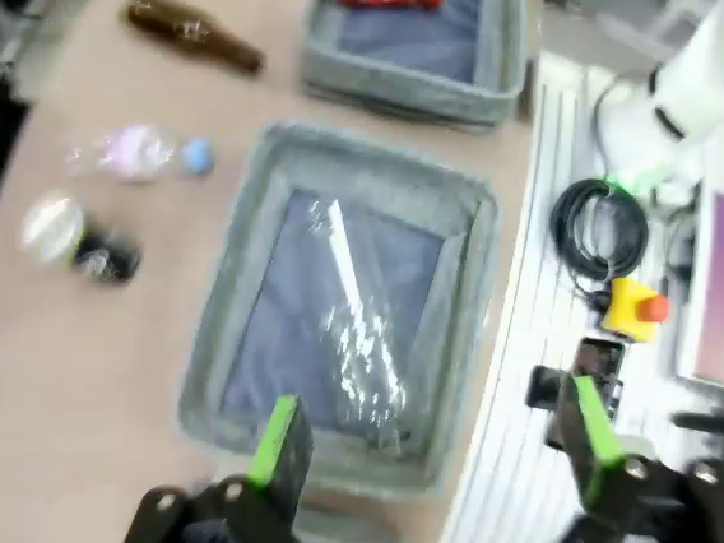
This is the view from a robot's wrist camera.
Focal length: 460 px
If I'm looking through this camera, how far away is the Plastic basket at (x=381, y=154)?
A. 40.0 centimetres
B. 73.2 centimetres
A
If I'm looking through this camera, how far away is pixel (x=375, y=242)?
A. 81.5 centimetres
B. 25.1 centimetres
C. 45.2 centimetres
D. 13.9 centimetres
C
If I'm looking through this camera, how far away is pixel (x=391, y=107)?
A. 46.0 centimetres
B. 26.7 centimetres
A
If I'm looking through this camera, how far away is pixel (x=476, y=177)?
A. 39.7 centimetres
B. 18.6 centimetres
A
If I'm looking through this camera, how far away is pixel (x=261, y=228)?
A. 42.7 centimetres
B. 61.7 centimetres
A
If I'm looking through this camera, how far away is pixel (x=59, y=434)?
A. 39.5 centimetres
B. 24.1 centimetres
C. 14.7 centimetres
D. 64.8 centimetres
A
